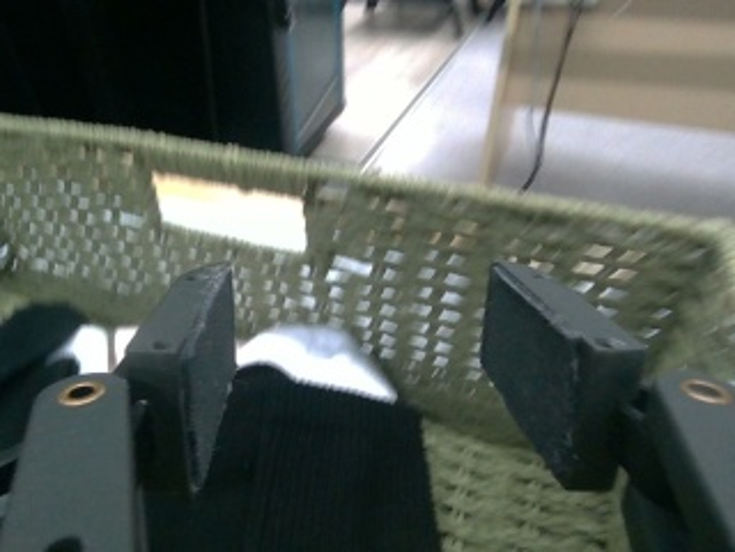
What's the depth of the spot at (x=81, y=37) in this frame? A rough figure will do. 124 cm
What's the depth of the black sock at (x=329, y=468) in this frame? A rough figure will do. 18 cm
What's the depth of the spot at (x=111, y=334) in this frame? A rough figure will do. 24 cm
What's the depth of the spot at (x=352, y=382) in this frame? A rough figure will do. 23 cm
What's the depth of the spot at (x=407, y=235) in this frame? A rough figure will do. 20 cm
What's the depth of the spot at (x=325, y=72) in this frame? A rough figure will do. 188 cm
